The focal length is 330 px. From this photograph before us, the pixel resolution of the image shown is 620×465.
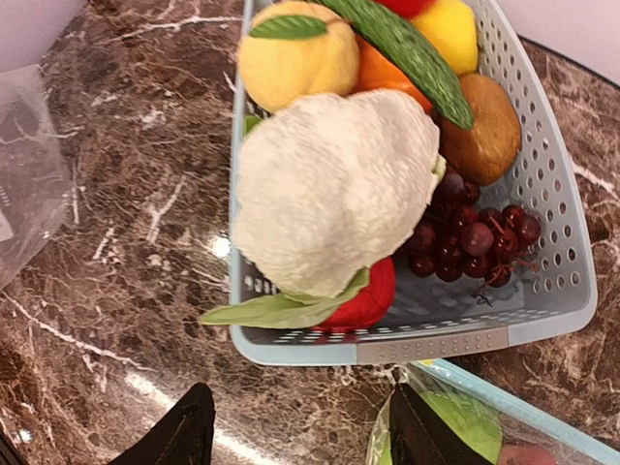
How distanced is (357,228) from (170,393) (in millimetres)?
228

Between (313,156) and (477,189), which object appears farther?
(477,189)

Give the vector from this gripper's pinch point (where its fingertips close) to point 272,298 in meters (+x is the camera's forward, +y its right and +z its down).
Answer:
(0.050, -0.013, -0.023)

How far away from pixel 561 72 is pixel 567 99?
39 millimetres

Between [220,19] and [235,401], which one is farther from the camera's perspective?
[220,19]

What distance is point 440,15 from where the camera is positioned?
20.5cm

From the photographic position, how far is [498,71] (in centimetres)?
21.5

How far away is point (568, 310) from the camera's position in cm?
14.2

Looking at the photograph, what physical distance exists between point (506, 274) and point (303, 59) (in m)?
0.179

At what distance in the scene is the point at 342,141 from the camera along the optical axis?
0.123 metres

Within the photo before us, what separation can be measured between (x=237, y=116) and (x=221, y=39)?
213mm

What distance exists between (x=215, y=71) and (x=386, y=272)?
0.280 meters

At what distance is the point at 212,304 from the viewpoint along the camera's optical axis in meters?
0.259

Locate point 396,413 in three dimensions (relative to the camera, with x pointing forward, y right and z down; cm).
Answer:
(8.5, 2.8, 5.3)

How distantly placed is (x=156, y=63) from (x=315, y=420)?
418mm

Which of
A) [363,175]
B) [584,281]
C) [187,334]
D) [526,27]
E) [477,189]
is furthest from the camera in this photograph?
[526,27]

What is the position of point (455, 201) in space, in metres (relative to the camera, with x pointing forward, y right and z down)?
(0.197, 0.099, -0.021)

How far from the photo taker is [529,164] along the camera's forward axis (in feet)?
0.646

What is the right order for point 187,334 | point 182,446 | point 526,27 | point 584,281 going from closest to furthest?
point 182,446 < point 584,281 < point 187,334 < point 526,27

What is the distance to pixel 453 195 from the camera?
0.196 m

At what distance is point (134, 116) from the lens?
1.083 ft

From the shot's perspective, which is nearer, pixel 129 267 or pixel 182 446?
pixel 182 446

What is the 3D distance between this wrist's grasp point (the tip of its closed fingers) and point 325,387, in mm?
150

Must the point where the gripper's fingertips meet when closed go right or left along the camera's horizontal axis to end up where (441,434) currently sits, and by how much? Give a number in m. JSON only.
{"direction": "right", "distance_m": 0.032}

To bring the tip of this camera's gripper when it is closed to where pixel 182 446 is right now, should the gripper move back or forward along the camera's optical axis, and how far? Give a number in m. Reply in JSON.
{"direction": "back", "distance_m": 0.028}

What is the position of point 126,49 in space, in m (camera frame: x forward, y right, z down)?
(0.372, -0.244, -0.256)

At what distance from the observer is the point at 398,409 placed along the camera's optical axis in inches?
3.32
